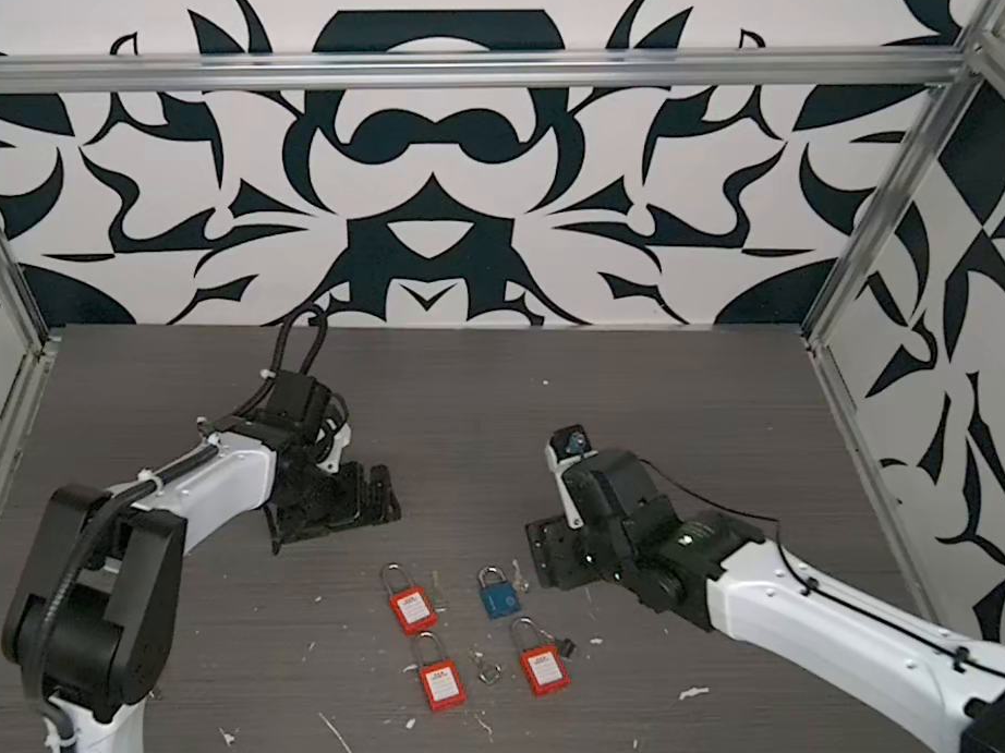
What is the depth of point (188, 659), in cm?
91.5
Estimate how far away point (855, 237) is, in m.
1.157
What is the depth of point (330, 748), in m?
0.862
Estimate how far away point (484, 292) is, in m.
1.247
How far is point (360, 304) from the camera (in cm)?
127.3
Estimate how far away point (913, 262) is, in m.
1.080
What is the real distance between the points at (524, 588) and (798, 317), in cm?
67.9
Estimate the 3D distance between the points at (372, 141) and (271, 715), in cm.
69.9
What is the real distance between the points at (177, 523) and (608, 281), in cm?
87.6
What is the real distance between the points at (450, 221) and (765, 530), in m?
0.681
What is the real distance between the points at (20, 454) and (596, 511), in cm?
79.3
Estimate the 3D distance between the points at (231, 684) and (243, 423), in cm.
32.5
